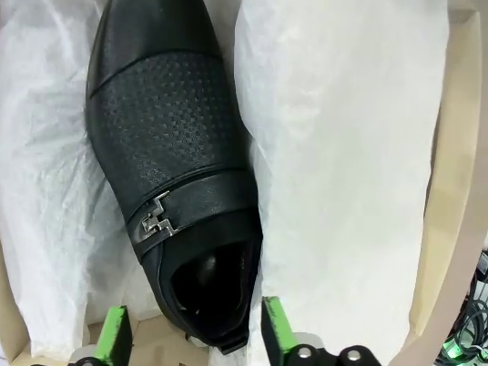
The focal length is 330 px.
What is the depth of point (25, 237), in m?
0.229
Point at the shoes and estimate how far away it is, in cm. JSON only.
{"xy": [173, 147], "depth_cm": 18.9}
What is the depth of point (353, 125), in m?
0.177
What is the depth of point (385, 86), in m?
0.185
